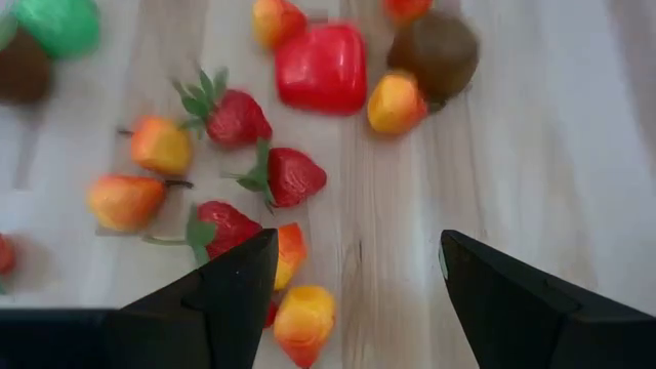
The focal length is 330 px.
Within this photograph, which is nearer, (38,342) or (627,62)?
(38,342)

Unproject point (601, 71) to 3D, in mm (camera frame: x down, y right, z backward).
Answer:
(-71, 171, -206)

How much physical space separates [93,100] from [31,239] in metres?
0.086

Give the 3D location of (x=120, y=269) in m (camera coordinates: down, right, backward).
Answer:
(0.044, -0.110, -0.175)

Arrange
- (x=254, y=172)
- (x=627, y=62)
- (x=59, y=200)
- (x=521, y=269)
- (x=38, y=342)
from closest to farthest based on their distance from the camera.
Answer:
(x=38, y=342), (x=521, y=269), (x=254, y=172), (x=59, y=200), (x=627, y=62)

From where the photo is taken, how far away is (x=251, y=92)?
0.664 ft

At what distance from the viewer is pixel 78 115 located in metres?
0.198

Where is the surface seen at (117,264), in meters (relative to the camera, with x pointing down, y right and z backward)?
(0.042, -0.112, -0.176)

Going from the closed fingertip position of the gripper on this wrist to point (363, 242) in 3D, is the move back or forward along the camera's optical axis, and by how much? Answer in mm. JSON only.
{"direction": "forward", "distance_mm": 69}

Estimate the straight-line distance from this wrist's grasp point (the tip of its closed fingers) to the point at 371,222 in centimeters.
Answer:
7.3

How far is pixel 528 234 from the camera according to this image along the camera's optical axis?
17.9 cm

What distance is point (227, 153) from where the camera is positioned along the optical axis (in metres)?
0.192

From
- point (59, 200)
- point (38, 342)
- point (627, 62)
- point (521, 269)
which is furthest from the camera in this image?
point (627, 62)

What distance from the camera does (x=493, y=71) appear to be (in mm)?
206

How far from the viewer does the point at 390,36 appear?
0.213 metres

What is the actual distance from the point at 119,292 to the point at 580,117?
0.916ft

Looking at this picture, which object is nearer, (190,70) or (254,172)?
(254,172)

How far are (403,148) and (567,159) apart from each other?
9.5 centimetres

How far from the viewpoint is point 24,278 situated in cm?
17.4

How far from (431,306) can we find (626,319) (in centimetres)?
12.7

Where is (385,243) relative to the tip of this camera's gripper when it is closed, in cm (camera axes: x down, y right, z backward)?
(1.3, 2.0, -6.9)

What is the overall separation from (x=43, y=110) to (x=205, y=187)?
114 mm

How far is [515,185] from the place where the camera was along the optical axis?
18.7 cm

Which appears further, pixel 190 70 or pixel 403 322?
pixel 190 70

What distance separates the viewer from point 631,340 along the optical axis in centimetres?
4.6

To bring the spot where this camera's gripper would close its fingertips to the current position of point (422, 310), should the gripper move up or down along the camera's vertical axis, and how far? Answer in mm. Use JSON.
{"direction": "down", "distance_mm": 45}

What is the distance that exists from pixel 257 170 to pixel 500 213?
0.436 ft
